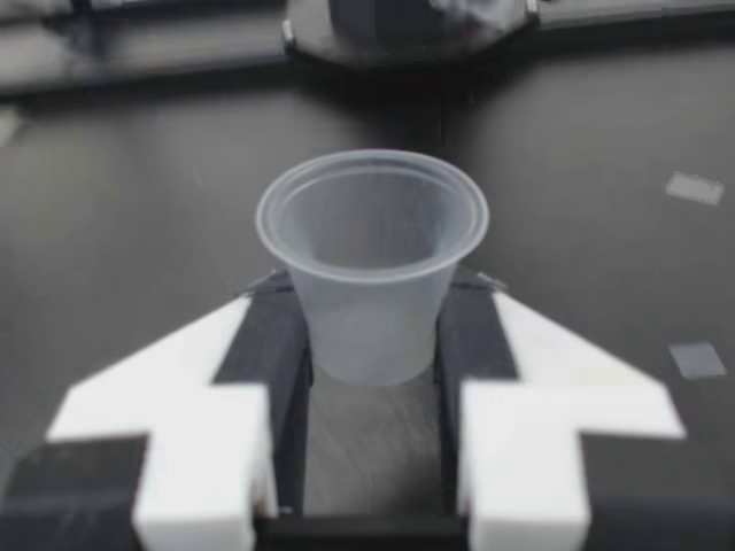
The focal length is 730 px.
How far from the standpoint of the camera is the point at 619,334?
328 millimetres

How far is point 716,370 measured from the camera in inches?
12.04

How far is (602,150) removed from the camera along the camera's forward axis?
17.53 inches

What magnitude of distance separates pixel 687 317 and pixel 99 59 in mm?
513

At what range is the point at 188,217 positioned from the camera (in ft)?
1.431

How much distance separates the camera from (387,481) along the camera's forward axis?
11.00 inches

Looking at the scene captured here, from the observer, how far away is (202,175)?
1.546 ft

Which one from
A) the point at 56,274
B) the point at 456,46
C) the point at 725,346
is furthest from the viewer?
the point at 456,46

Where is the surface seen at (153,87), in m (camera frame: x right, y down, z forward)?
(-0.168, -0.159, 0.584)

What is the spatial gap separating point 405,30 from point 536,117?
0.127m

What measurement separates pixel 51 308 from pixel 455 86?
31.4 cm

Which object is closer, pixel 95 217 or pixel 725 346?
pixel 725 346

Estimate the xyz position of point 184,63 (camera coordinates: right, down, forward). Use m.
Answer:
(-0.145, -0.180, 0.591)

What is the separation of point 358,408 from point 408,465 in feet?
0.126

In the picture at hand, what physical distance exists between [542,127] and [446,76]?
0.329 feet

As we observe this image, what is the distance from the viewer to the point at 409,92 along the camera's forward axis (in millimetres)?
530

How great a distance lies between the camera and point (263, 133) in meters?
0.505

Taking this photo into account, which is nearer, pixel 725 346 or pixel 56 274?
pixel 725 346

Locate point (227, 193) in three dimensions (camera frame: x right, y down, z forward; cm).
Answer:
(-8.4, -5.7, 45.2)

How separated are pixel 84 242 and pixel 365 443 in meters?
0.230

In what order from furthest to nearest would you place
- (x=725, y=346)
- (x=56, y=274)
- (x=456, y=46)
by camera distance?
(x=456, y=46) → (x=56, y=274) → (x=725, y=346)

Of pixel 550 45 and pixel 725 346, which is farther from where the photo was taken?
pixel 550 45

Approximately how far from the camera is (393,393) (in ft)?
1.039
